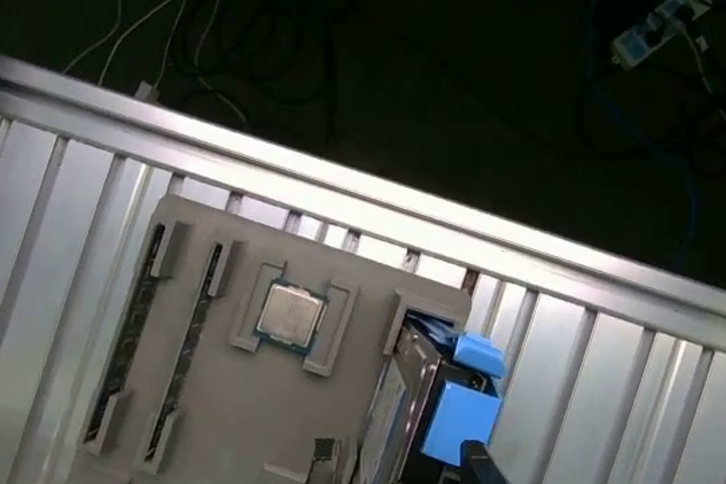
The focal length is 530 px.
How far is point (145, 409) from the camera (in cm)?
33.2
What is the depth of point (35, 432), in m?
0.339
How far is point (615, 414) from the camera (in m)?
0.338
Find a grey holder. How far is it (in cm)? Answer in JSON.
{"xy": [205, 334], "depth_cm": 33.2}
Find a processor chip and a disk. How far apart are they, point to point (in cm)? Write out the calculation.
Processor chip: pixel (291, 317), depth ~ 31.9 cm
Disk: pixel (461, 417), depth ~ 17.9 cm
Difference in the image plane ~ 7.9 cm
Depth difference = 31.9 - 17.9 = 14.0 cm
Total distance = sqrt(difference in the image plane**2 + depth difference**2) = sqrt(7.9**2 + 14.0**2) = 16.1 cm
